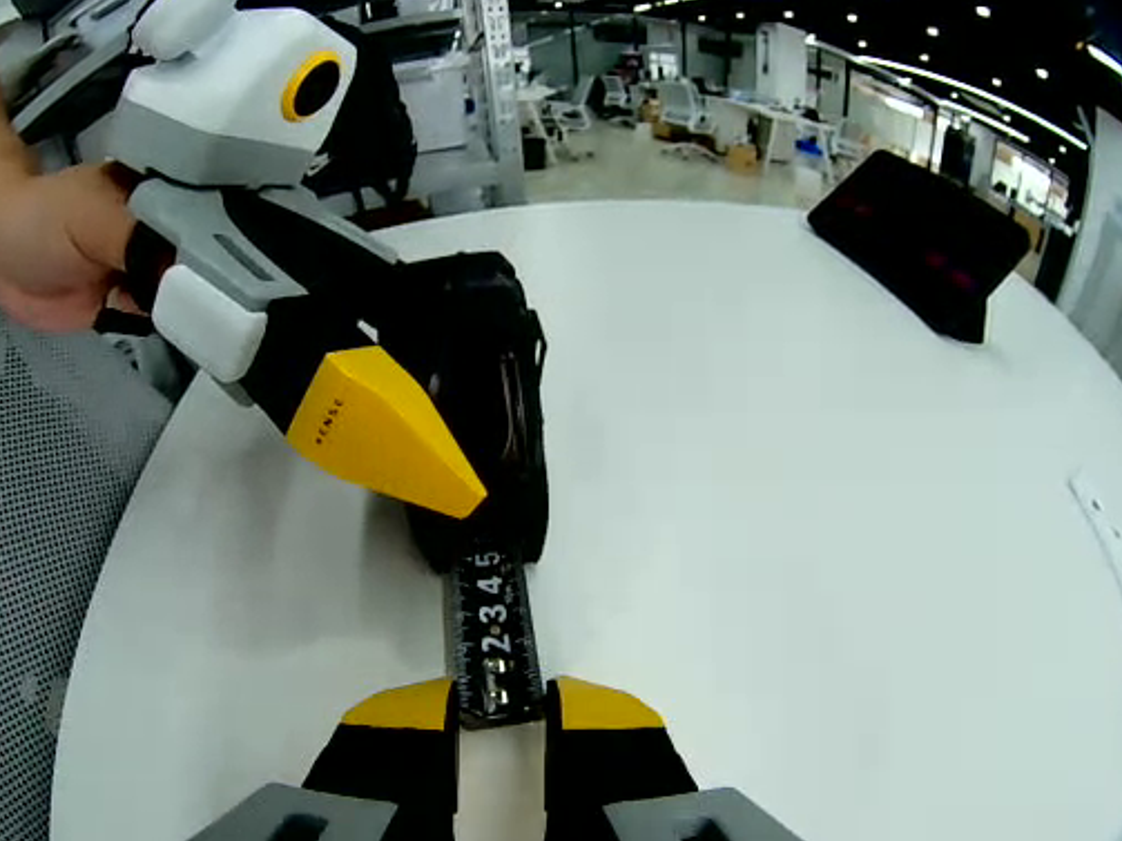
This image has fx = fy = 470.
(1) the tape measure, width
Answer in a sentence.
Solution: The width of the tape measure is 0.9 in.
